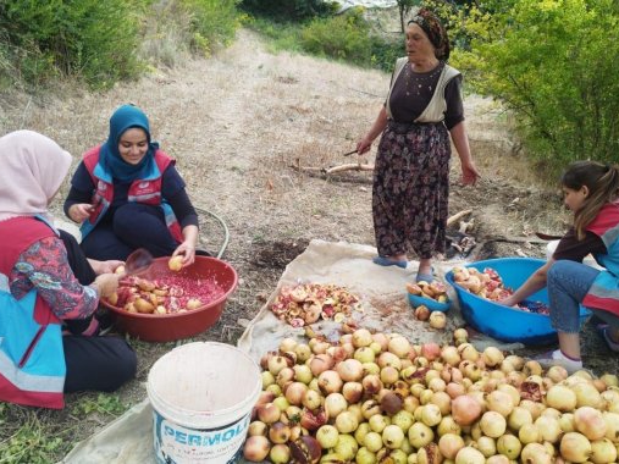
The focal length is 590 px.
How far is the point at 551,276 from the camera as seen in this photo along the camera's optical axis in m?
2.93

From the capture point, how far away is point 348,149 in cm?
734

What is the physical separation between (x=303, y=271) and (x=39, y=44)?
17.1ft

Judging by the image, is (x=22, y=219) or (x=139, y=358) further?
(x=139, y=358)

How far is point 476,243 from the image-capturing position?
5002mm

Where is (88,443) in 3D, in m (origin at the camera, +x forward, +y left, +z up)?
(2.44, 0.90, -0.86)

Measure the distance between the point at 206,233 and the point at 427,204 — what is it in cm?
183

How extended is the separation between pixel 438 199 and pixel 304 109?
19.4 feet

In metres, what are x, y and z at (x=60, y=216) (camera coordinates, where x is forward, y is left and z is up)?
(4.60, 1.90, 0.12)

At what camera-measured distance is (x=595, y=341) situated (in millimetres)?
3397

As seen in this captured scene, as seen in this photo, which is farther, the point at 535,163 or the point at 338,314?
the point at 535,163

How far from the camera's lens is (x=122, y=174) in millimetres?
3449

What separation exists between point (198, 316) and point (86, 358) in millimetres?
641

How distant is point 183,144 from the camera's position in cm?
684

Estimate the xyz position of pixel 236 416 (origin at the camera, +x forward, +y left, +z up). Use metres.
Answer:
(2.10, 0.26, -0.65)

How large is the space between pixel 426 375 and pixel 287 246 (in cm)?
216

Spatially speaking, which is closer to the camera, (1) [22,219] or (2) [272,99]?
(1) [22,219]

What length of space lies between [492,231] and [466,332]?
1974mm

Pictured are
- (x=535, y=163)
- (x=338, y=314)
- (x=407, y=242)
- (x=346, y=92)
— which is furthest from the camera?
(x=346, y=92)

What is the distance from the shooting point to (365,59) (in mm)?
20361

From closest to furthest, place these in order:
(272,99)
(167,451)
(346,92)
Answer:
(167,451), (272,99), (346,92)

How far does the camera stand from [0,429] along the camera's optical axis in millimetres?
2570

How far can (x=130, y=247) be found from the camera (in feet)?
11.6
